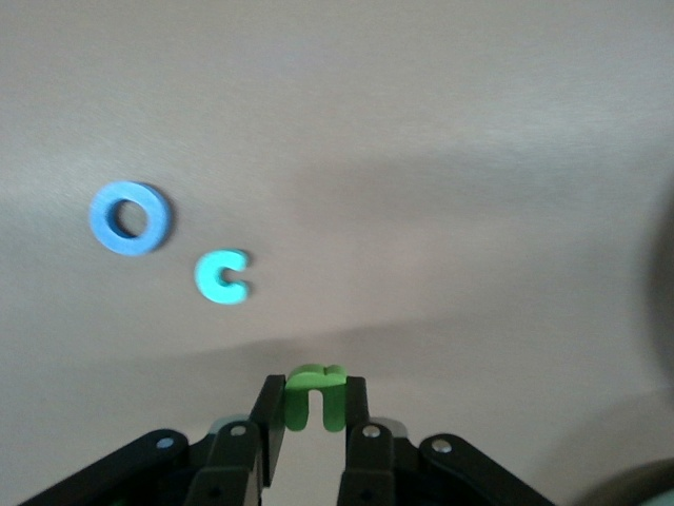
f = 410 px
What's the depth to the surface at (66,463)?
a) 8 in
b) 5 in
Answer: a
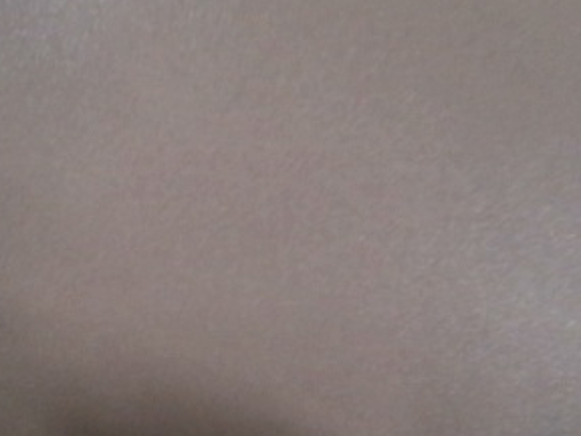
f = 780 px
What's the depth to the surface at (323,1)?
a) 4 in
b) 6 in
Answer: b
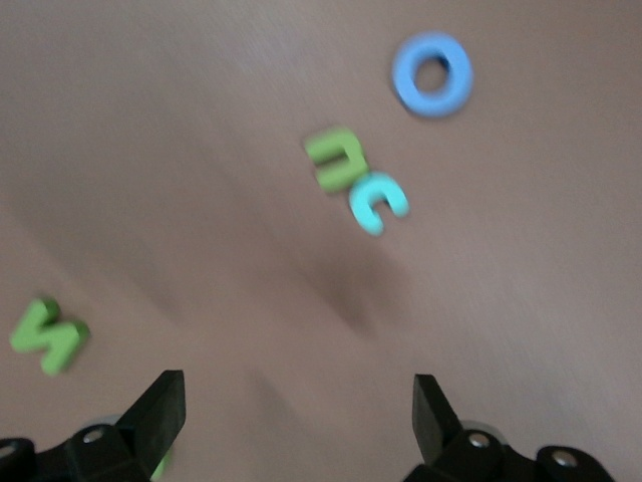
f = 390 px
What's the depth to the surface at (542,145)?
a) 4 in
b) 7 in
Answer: b
